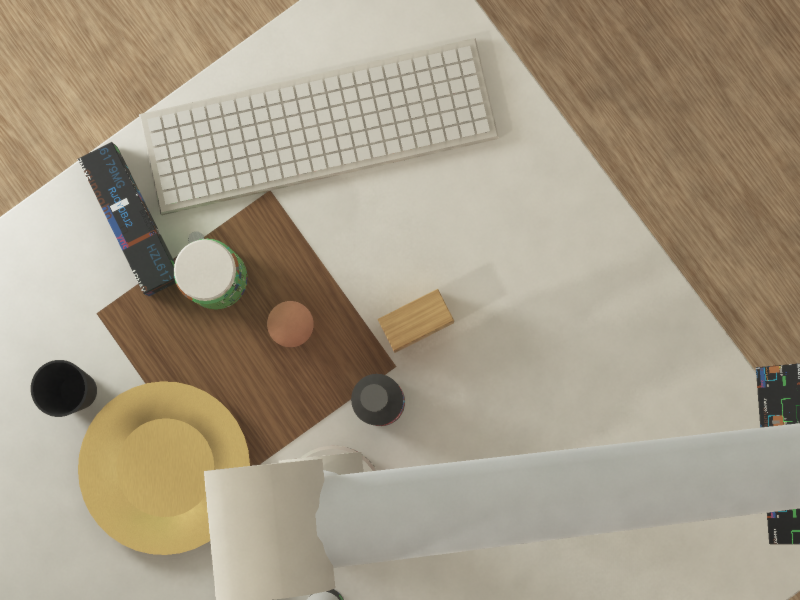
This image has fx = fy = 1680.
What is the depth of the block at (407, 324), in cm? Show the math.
Actual size ≈ 8.2 cm
Opposite edges: (386, 335), (446, 305)
Apparent size = √((446 − 386)² + (335 − 305)²) = 67 px
Depth = focal length × actual size ÷ apparent size = 1680 × 8.2 ÷ 67 = 205.6 cm
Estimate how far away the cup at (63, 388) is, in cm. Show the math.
Actual size ≈ 7.8 cm
Opposite edges: (31, 388), (96, 388)
Apparent size = 96 − 31 = 65 px
Depth = focal length × actual size ÷ apparent size = 1680 × 7.8 ÷ 65 = 201.6 cm
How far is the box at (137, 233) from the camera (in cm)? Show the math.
Actual size ≈ 19.3 cm
Opposite edges: (96, 149), (164, 288)
Apparent size = √((164 − 96)² + (288 − 149)²) = 155 px
Depth = focal length × actual size ÷ apparent size = 1680 × 19.3 ÷ 155 = 209.2 cm
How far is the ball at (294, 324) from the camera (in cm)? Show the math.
Actual size ≈ 5.6 cm
Opposite edges: (267, 324), (313, 324)
Apparent size = 313 − 267 = 46 px
Depth = focal length × actual size ÷ apparent size = 1680 × 5.6 ÷ 46 = 204.5 cm
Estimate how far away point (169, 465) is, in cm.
208.6
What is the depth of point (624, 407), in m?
2.084
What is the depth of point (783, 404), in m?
1.798
